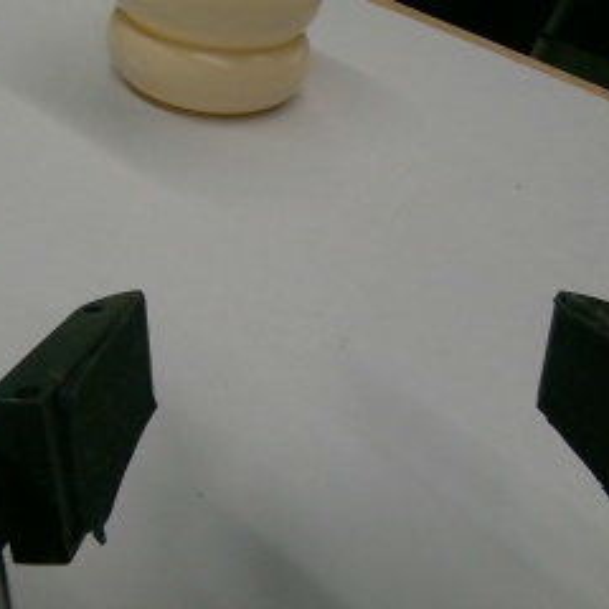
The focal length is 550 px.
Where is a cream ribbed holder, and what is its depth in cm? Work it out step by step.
Pixel: (211, 54)
Edge pixels: (112, 57), (308, 57)
Size in the image = 308 - 112 = 196 px
Real size ~ 9.4 cm
Depth = focal length * real size / size in the image = 550 * 9.4 / 196 = 26.4 cm
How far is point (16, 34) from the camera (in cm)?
29.8
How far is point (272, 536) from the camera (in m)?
0.138
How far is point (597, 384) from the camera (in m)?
0.085
